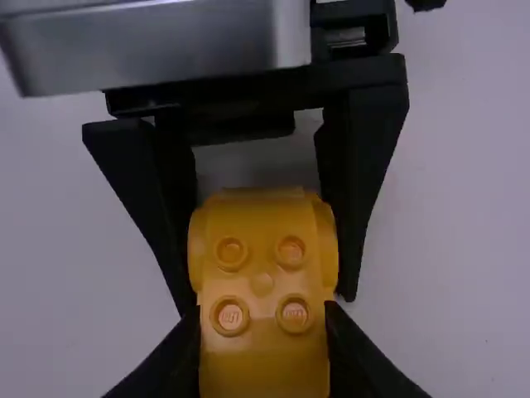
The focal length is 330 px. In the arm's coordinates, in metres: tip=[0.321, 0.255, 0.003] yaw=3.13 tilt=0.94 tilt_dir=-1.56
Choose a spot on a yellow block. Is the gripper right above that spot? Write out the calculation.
Yellow block: at (262, 366)
Where the gripper would land: (268, 322)
Error right in the picture ≈ -0.002 m
Error up in the picture ≈ -0.012 m
Picture right, in the arm's axes = (cos(yaw), sin(yaw)) = (cos(3.13), sin(3.13)) = (-1.000, 0.012)
Picture up, in the arm's axes = (-sin(yaw), cos(yaw)) = (-0.012, -1.000)
Move = error right · picture right + error up · picture up = -0.002 · (-1.000, 0.012) + (-0.012) · (-0.012, -1.000) = (0.002, 0.012) m
New position = tip + move = (0.321, 0.255) + (0.002, 0.012) = (0.323, 0.267) m
Distance to move = √(0.002² + 0.012²) = 0.012 m
Lined up (within 0.02 m)? 0.012 < 0.02, so yes
